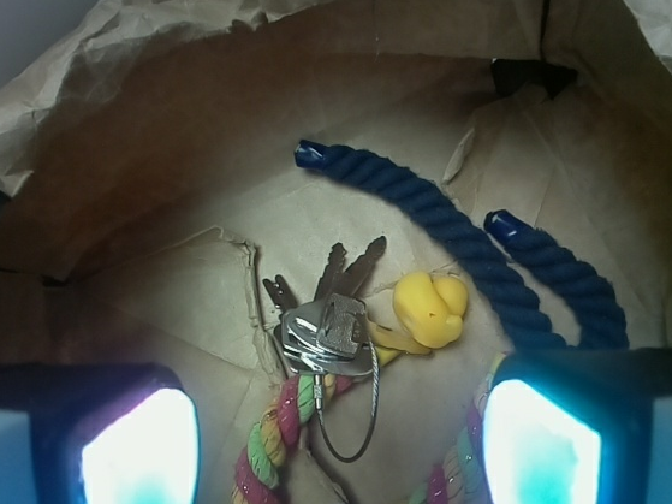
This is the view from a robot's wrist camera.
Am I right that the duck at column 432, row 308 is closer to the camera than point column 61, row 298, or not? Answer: Yep.
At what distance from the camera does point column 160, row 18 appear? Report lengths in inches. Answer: 4.3 in.
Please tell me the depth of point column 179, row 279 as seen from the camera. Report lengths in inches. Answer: 7.5 in.
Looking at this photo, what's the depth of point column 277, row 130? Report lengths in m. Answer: 0.188 m.
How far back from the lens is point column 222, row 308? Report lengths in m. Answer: 0.185 m.
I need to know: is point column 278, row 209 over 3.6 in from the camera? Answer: Yep.
